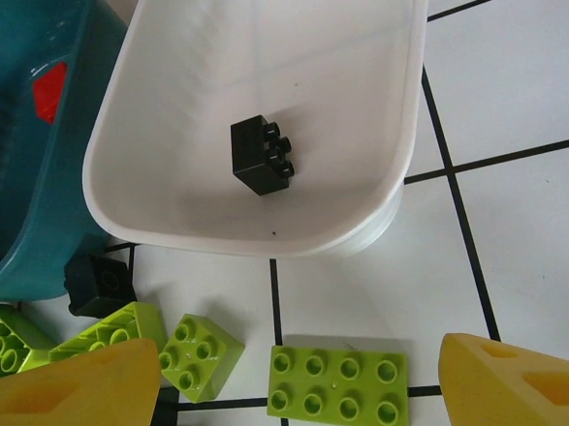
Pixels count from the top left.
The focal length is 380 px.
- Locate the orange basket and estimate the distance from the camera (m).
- I can't find the orange basket in this picture.
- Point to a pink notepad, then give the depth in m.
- The camera can't see the pink notepad from here.
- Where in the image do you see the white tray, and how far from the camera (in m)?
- 299,67, 0.247 meters
